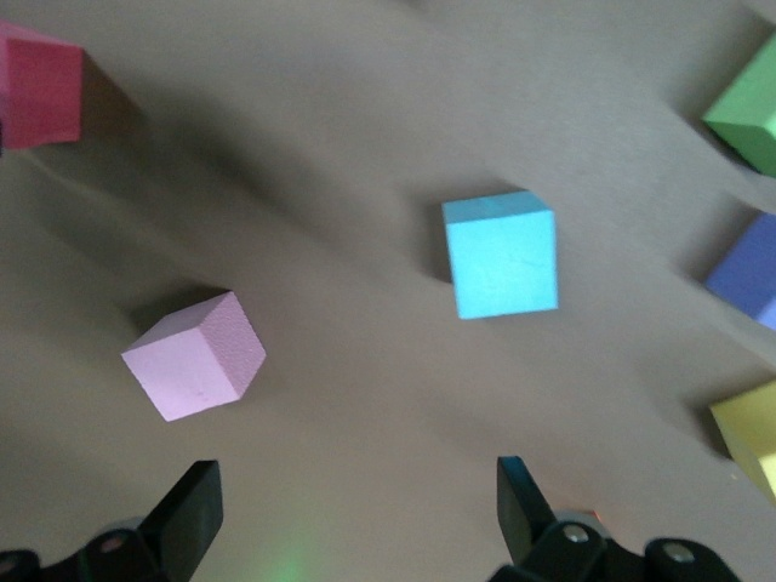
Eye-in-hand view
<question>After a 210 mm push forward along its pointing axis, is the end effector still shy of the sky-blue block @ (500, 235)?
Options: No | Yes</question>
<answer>No</answer>
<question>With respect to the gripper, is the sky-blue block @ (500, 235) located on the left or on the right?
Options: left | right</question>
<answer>right</answer>
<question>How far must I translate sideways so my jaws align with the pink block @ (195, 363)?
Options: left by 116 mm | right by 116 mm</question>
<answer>left by 116 mm</answer>
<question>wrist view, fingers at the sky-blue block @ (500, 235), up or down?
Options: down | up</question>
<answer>up</answer>
